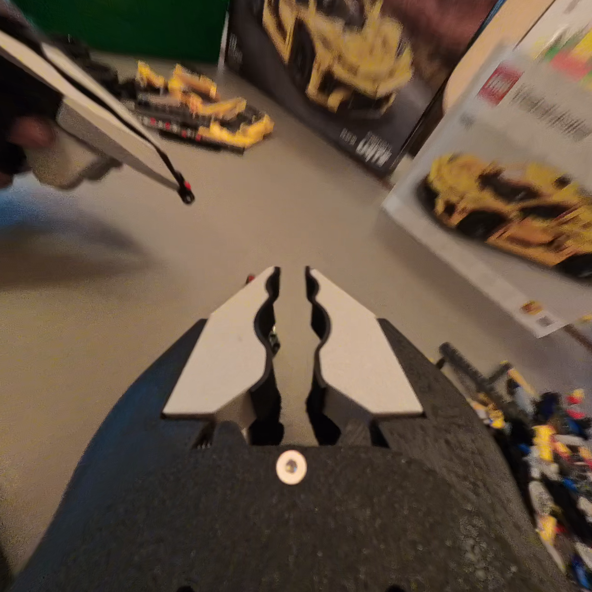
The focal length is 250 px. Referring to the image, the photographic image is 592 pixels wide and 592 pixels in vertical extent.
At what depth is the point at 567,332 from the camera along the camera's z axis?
1.111ft

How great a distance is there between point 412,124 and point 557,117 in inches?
6.91

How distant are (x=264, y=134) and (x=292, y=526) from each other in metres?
0.45

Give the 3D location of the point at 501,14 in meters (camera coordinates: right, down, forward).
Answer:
(0.223, -0.306, 0.270)

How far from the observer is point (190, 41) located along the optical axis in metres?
0.42

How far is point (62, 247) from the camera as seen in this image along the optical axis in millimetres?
188

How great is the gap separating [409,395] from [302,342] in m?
0.14

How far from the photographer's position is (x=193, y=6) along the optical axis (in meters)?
0.39

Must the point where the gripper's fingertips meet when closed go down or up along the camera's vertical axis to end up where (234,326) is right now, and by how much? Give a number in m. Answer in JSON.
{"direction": "down", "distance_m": 0.026}

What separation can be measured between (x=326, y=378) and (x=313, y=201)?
0.30 meters

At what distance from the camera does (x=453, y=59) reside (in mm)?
310

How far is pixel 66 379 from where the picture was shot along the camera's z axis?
146 millimetres

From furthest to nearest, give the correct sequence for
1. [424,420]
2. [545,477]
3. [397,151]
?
[397,151] > [545,477] > [424,420]

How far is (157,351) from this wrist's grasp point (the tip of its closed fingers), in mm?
109

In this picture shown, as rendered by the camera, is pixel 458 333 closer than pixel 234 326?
No

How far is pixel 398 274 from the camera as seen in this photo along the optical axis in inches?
11.68

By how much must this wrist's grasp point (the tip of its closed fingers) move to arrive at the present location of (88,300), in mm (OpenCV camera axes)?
(-144, 18, 21)

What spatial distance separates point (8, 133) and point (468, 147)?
1.258ft

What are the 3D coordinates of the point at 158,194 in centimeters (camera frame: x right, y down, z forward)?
(-13.7, -10.1, 24.8)

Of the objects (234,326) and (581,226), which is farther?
(581,226)

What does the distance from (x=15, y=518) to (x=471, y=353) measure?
0.35m

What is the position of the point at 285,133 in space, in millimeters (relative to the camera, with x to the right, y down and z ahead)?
(-17, -271, 412)

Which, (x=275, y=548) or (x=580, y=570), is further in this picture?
(x=580, y=570)

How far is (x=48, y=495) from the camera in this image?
11.9 cm

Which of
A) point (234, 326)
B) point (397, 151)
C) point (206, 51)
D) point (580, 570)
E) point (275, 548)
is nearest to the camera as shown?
point (275, 548)

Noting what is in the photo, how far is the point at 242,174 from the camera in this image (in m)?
0.31

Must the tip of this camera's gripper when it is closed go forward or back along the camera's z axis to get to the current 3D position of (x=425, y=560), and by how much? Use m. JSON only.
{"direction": "back", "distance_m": 0.113}
